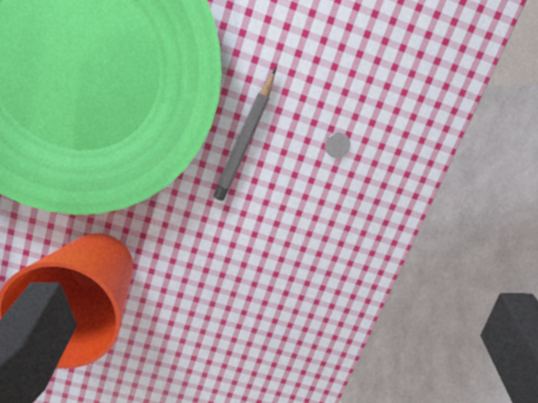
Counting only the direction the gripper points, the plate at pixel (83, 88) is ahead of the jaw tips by 10 in.
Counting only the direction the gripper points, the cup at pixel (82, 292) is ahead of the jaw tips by 7 in.
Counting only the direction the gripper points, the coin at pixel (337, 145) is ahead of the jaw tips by 10 in.
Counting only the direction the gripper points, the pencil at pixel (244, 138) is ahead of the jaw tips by 10 in.
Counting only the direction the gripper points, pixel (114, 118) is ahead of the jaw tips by 10 in.
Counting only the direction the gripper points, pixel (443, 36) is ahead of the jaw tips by 11 in.
